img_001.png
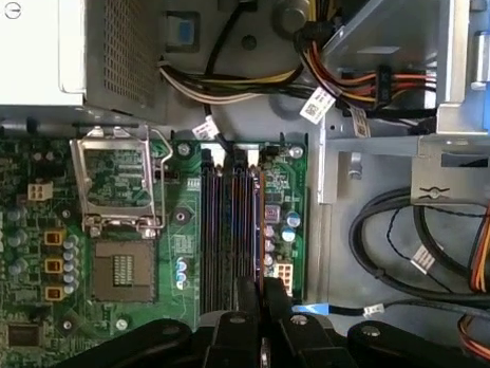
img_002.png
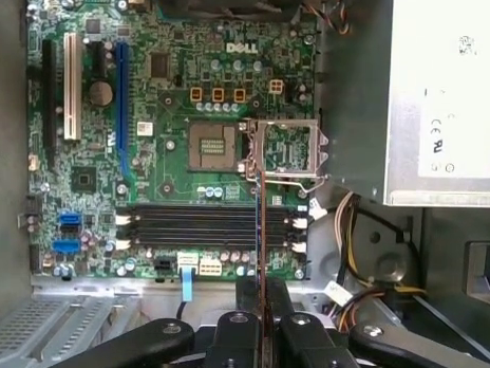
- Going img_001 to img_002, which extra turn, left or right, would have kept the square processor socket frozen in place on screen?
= right
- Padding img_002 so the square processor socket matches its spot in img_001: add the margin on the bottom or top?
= top
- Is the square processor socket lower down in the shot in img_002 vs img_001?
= no
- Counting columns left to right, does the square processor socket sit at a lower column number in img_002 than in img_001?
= no
